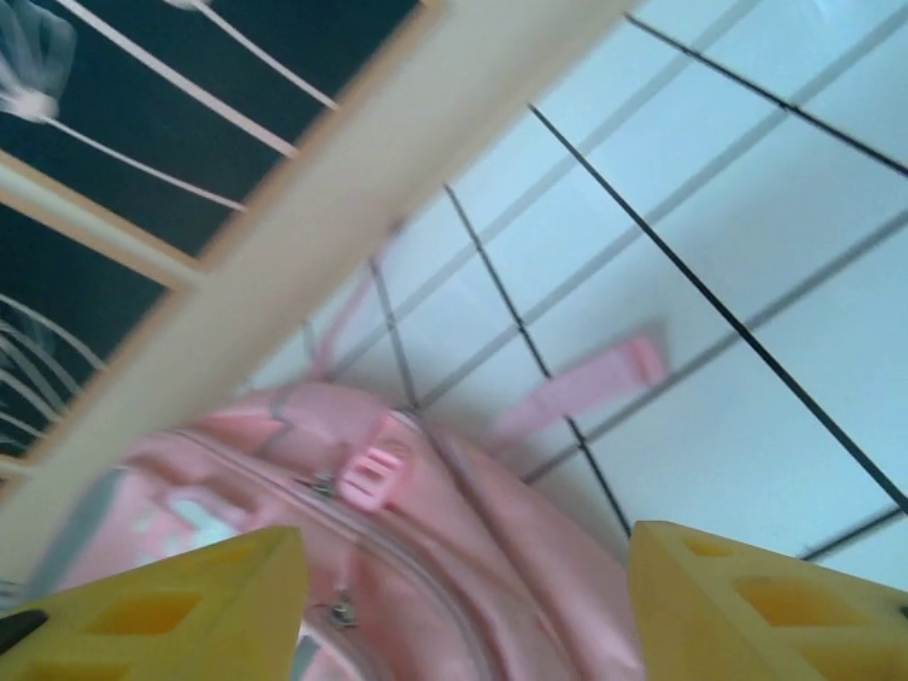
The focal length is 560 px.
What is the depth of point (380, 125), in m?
0.49
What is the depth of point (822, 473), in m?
0.23
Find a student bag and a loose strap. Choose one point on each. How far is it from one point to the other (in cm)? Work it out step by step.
Student bag: pixel (440, 468), depth: about 27.9 cm
Loose strap: pixel (582, 390), depth: about 32.3 cm
Gap in the image plane: about 8.8 cm
Depth gap = 32.3 - 27.9 = 4.4 cm
Distance = sqrt(gap in the image plane^2 + depth gap^2) = sqrt(8.8^2 + 4.4^2) = 9.8 cm
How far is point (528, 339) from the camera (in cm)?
36.9
